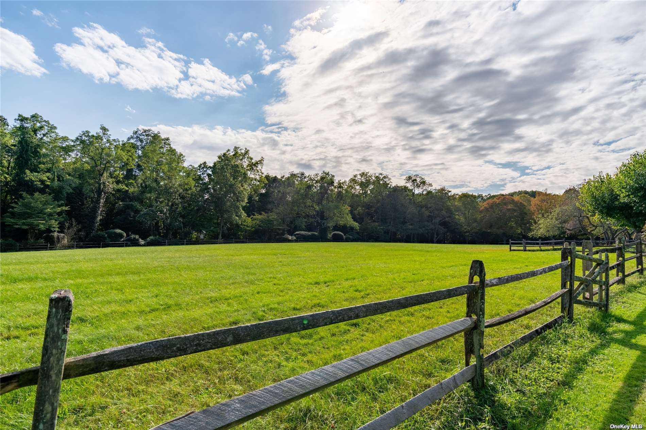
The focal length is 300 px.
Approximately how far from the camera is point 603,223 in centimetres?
3456

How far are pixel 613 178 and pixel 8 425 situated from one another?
981 inches

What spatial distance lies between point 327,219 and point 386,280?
5291 centimetres

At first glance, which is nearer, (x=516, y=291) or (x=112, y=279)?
(x=516, y=291)

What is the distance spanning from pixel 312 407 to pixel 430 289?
7.15 meters

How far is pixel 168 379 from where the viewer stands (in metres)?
4.23

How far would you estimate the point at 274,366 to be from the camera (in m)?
4.57

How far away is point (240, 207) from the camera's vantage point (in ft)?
173

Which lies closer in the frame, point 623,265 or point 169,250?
point 623,265

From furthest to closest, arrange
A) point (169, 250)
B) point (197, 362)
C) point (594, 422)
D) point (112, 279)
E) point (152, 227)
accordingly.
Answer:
point (152, 227)
point (169, 250)
point (112, 279)
point (197, 362)
point (594, 422)

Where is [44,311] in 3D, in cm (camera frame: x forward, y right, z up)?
(707, -654, -227)

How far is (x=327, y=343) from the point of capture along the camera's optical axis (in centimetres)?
545

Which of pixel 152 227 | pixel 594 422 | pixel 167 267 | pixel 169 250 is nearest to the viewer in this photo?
pixel 594 422

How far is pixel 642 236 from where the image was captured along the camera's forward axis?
1900 cm

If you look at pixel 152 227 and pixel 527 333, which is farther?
pixel 152 227

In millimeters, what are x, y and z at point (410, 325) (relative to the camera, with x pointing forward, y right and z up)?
(6320, 1847, -2318)

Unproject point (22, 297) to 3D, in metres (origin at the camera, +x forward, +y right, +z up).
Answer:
(8.23, -8.22, -2.27)

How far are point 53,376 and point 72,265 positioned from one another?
1714 cm

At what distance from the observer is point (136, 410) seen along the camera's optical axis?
3508 mm

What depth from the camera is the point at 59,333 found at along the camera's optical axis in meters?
1.42

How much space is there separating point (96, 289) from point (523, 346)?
1127 centimetres

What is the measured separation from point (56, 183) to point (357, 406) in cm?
5256

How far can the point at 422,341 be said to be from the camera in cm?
320
